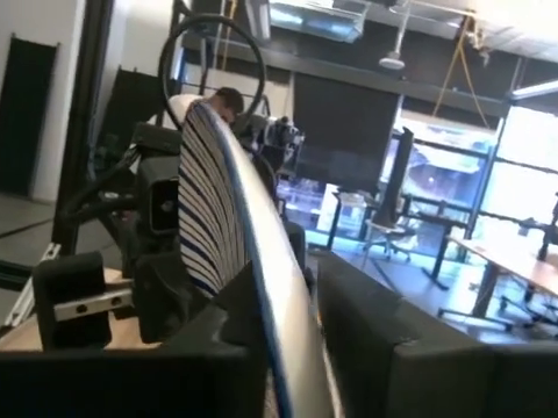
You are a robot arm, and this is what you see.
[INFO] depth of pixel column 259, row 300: 75 millimetres
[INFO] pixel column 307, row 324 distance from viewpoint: 78 millimetres
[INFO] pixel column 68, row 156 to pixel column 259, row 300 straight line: 673 millimetres
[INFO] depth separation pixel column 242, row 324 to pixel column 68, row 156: 568 millimetres
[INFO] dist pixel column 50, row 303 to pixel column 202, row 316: 202 millimetres
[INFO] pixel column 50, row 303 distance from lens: 222 millimetres
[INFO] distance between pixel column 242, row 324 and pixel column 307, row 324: 18 millimetres
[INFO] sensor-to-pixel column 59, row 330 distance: 224 millimetres
